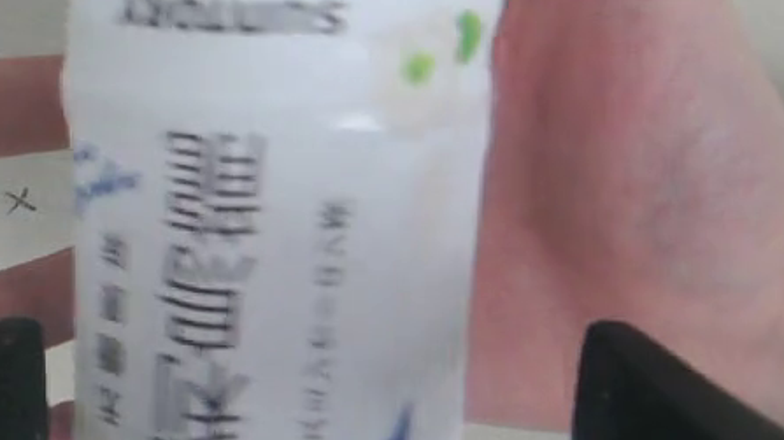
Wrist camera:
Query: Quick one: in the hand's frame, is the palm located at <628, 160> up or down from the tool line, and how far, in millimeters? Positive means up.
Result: 26
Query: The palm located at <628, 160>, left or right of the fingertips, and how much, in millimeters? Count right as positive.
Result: 46
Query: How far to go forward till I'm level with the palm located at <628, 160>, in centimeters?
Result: 1.8
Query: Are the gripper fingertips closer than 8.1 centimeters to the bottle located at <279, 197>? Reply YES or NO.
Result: YES.
